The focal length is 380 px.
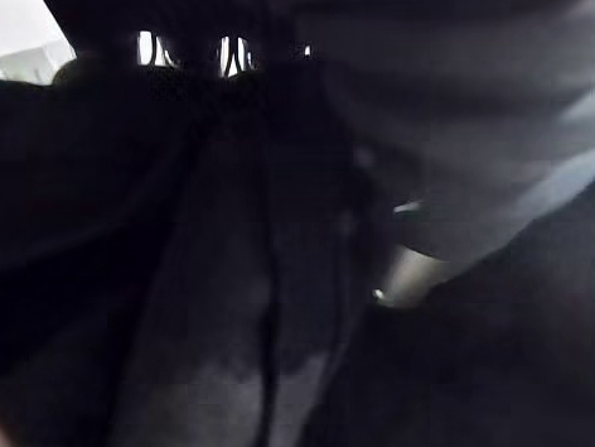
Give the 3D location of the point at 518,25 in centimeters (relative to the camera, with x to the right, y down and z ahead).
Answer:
(2.6, -2.4, 4.7)

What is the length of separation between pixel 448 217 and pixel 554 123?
2.5 centimetres

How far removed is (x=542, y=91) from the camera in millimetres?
51

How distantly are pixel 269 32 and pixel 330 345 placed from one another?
57mm

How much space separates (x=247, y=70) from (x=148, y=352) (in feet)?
0.195

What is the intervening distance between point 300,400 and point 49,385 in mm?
39

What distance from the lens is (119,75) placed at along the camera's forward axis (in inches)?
3.26

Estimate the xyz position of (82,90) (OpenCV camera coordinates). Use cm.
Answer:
(-4.6, -2.9, 7.9)

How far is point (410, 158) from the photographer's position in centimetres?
6.5

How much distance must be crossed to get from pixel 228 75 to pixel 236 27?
1.2 cm

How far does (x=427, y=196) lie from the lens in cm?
7.1

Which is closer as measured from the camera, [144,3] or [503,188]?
[503,188]

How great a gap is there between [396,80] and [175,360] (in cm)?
5.5

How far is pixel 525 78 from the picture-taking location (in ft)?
0.164

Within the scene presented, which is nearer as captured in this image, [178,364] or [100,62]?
[178,364]

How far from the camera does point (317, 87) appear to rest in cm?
7.4

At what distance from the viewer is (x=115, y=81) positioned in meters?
0.082

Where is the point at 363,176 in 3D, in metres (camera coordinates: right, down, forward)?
(0.013, -0.009, 0.074)

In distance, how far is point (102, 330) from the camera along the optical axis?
60mm

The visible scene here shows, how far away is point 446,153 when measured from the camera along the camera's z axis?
61 millimetres

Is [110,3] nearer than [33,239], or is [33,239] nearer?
[33,239]
